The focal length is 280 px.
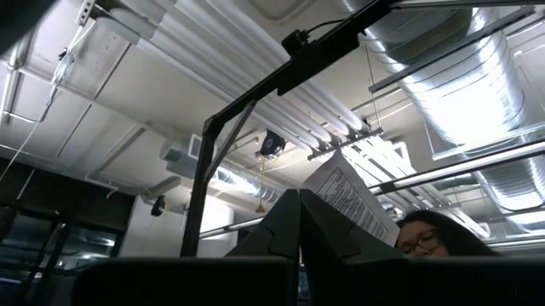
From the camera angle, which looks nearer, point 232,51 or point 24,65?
point 232,51

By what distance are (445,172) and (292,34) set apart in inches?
85.96

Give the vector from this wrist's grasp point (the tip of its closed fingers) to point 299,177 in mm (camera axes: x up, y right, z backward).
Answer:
(-278, 334, -3691)

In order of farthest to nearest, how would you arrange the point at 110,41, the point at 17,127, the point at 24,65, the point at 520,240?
the point at 520,240 > the point at 17,127 > the point at 24,65 > the point at 110,41

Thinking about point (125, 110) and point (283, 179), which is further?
point (283, 179)

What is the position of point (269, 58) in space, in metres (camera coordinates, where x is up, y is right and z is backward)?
(0.609, -0.029, -1.718)

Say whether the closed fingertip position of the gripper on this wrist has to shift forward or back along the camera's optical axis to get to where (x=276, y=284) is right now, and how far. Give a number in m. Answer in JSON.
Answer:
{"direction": "back", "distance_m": 0.074}

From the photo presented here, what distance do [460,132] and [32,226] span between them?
5551 millimetres

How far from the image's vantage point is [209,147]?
0.908m

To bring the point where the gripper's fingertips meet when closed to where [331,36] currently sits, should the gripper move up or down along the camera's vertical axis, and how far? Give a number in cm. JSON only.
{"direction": "up", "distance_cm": 29.0}

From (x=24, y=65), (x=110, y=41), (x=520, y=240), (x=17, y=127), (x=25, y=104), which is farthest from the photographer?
(x=520, y=240)

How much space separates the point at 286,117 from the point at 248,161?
162.9 centimetres

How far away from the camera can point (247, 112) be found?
0.823 m

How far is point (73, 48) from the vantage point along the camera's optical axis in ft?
7.585

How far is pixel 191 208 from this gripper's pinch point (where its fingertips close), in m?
0.757

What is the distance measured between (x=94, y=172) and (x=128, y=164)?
72.3cm

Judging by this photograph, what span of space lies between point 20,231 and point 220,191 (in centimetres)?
287.5

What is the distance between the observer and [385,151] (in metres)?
2.693

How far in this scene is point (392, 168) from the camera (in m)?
2.926

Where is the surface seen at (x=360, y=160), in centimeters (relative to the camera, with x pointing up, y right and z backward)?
(-4.7, 88.2, -281.7)

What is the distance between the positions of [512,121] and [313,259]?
9.429ft

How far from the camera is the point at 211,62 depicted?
1.791 meters

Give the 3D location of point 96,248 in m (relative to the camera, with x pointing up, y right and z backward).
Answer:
(-1.500, -2.860, -4.399)

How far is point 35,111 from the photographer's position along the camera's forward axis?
313.9 cm

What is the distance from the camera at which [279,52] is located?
1683mm

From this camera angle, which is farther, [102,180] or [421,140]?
[102,180]

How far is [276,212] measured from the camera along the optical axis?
0.083m
